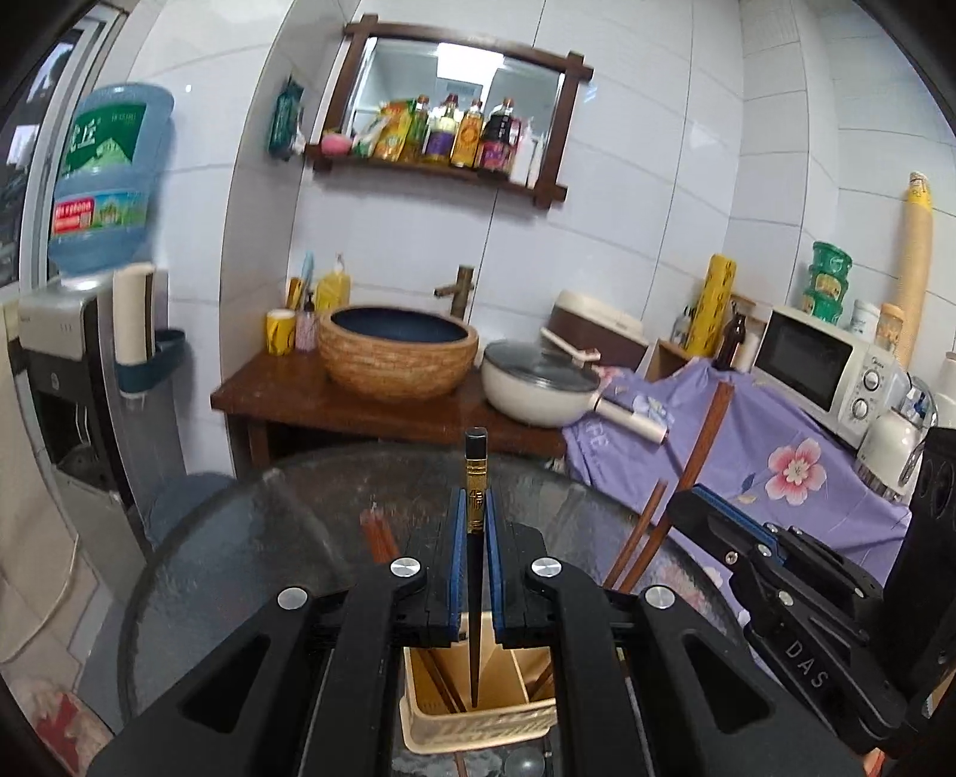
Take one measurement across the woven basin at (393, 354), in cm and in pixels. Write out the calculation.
True size ≈ 34.3 cm
Edge pixels: (318, 347), (473, 361)
Apparent size = √((473 - 318)² + (361 - 347)²) = 156 px
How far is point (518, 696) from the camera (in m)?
0.184
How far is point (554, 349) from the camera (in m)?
1.012
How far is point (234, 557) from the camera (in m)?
0.339
